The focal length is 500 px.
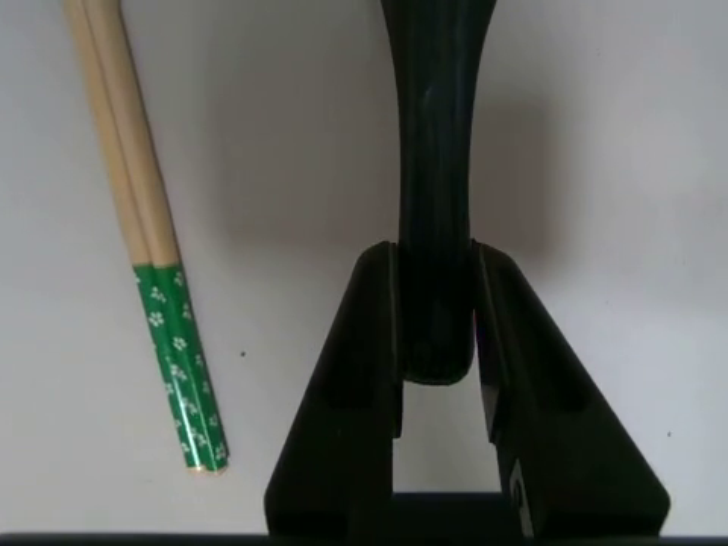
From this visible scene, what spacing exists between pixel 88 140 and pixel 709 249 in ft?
0.696

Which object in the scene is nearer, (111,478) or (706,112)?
(706,112)

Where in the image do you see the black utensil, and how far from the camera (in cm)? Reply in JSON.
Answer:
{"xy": [431, 167], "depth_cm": 11.3}

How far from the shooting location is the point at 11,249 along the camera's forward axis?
0.585 ft

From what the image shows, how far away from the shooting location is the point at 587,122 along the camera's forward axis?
155 mm

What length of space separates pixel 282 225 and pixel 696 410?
0.169m

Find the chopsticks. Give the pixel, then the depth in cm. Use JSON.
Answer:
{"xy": [143, 228], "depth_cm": 17.3}

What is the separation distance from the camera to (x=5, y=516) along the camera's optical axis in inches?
8.27

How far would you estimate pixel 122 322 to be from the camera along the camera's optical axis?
18.6 centimetres

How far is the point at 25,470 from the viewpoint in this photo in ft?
0.668

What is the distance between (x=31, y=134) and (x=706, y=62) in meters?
0.216

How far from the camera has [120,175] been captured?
0.168 metres

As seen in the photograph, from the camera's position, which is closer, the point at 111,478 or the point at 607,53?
the point at 607,53

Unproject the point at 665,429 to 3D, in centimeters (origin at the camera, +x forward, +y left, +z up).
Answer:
(18.2, -11.6, -6.1)

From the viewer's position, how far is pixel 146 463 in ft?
0.664

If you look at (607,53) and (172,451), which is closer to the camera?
(607,53)

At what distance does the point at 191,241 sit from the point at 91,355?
0.059 meters

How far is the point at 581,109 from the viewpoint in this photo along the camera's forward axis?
6.06 inches

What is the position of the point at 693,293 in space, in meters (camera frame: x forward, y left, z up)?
(0.166, -0.116, -0.007)
